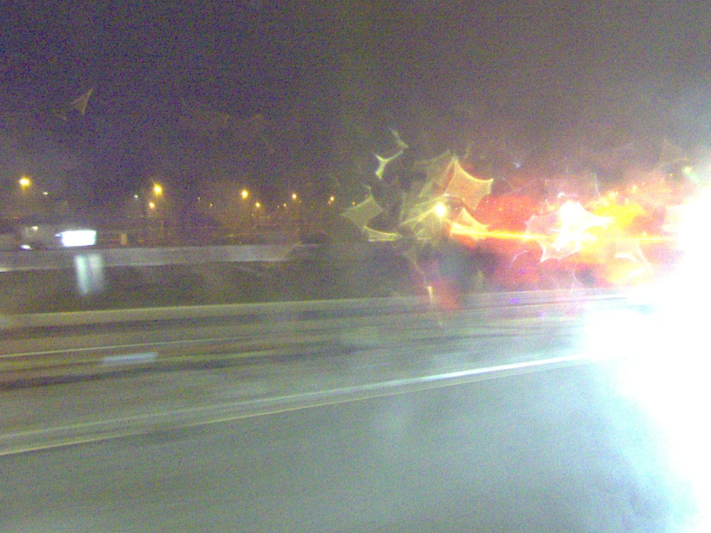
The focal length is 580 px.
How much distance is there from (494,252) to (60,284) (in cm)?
973

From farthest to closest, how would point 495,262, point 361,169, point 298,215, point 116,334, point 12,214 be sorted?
point 298,215 > point 495,262 > point 12,214 > point 361,169 > point 116,334

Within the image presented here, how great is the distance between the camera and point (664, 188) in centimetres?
2257

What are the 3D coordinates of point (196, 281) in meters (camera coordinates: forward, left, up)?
(9.97, 2.79, -0.26)

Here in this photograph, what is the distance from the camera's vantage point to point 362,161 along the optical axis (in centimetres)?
721

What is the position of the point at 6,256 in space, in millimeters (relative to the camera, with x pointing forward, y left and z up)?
(10506, 6559, 181)

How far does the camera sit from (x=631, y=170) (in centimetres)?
2304

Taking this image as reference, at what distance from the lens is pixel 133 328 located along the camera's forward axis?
16.6 feet

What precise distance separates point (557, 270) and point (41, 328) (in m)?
14.2

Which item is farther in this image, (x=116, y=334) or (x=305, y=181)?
(x=305, y=181)

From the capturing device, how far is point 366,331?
26.4 ft

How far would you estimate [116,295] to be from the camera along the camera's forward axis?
887 centimetres

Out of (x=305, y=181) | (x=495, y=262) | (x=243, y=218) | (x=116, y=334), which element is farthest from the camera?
(x=305, y=181)

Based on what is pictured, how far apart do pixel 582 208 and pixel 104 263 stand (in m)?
18.5

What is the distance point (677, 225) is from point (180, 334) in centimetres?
2510

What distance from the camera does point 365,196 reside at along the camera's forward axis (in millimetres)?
7347

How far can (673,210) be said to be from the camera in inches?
996

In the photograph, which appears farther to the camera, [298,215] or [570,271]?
[298,215]

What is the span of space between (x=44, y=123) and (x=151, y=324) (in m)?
8.27

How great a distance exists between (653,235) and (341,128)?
61.9 feet

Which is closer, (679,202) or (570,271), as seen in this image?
(570,271)

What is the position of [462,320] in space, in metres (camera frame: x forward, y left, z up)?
(9.31, -1.69, -0.82)

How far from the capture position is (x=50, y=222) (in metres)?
9.90
